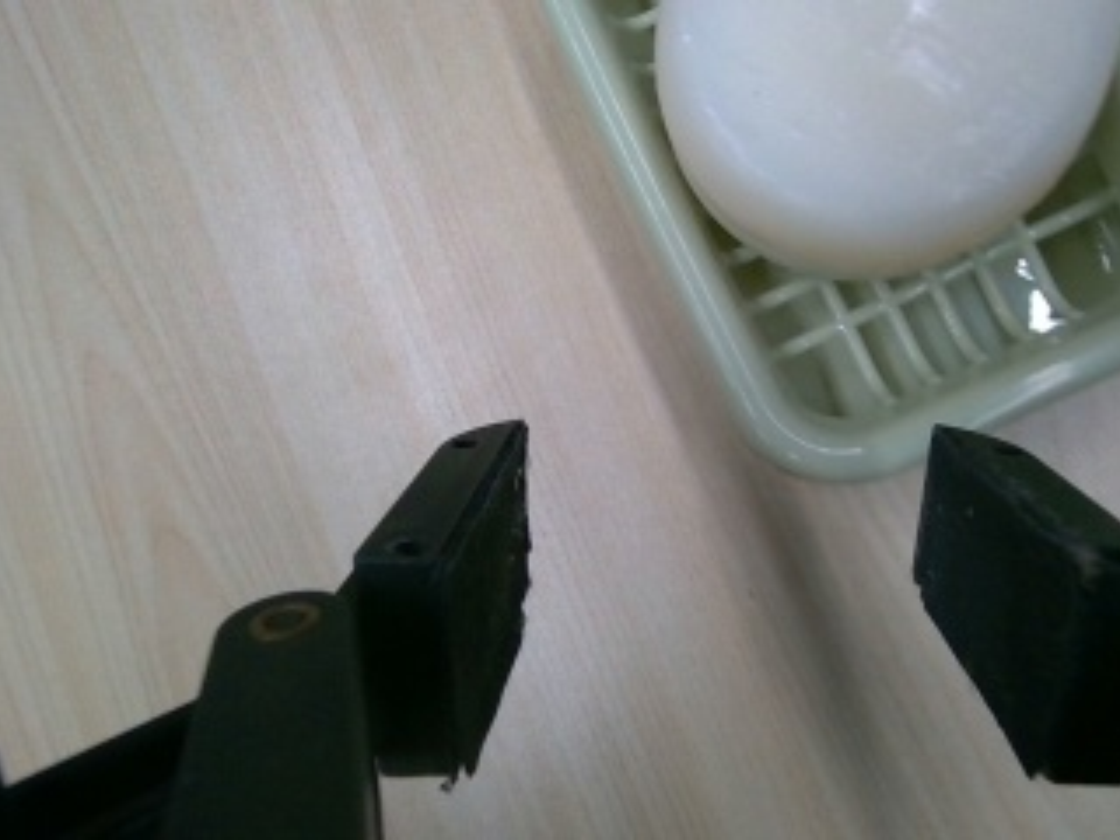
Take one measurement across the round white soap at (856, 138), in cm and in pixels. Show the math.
Real size: about 6.1 cm
Endpoints: (670, 138), (1083, 138)
Apparent size = 1083 - 670 = 413 px
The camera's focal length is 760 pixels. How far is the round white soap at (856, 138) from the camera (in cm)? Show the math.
Distance = focal length * real size / apparent size = 760 * 6.1 / 413 = 11.2 cm
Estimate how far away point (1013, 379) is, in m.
0.124
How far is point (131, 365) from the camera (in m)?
0.174
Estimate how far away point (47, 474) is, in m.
0.177
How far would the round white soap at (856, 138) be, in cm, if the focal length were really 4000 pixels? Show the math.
Distance = focal length * real size / apparent size = 4000 * 6.1 / 413 = 59.1 cm
